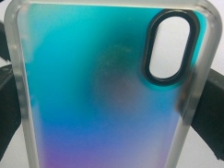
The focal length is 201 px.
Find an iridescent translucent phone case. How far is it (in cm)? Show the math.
Position in the image: (108, 92)
Endpoints: (17, 89), (203, 89)
Span in pixels = 203 − 17 = 186 px
True span ≈ 6.9 cm
Depth = focal length × true span / span in pixels = 201 × 6.9 / 186 = 7.5 cm
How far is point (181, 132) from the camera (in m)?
0.08
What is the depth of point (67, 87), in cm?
7.3
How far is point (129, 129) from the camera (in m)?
0.08
